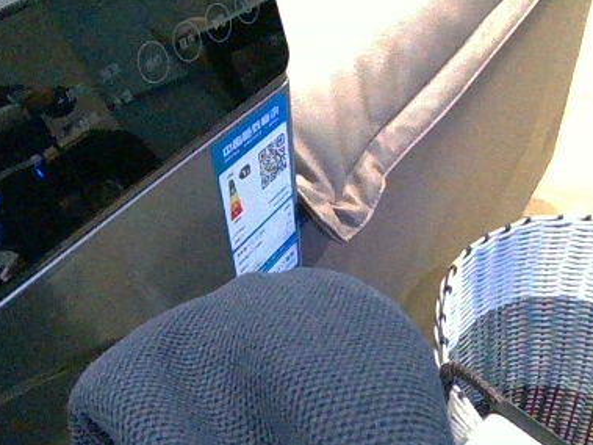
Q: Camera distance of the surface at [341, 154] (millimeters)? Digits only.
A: 503
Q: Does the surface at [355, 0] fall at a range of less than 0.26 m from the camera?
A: no
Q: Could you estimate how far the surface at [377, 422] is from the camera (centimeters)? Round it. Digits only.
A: 6
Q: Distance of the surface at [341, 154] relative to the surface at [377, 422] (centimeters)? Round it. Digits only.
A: 45
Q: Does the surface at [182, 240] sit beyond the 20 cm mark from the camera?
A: yes
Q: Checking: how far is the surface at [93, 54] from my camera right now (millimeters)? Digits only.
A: 246
